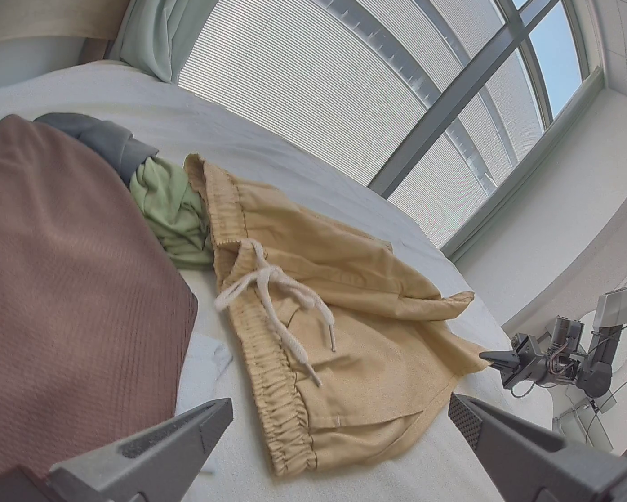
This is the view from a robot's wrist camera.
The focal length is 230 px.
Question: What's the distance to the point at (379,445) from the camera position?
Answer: 13.2 centimeters

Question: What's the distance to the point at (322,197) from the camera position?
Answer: 58.0 centimeters

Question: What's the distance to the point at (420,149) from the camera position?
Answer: 132.2 centimeters

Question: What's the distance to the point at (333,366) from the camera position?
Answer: 16.7 centimeters

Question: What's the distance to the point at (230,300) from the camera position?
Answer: 15.9 centimeters

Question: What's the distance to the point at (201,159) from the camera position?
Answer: 23.0 centimeters

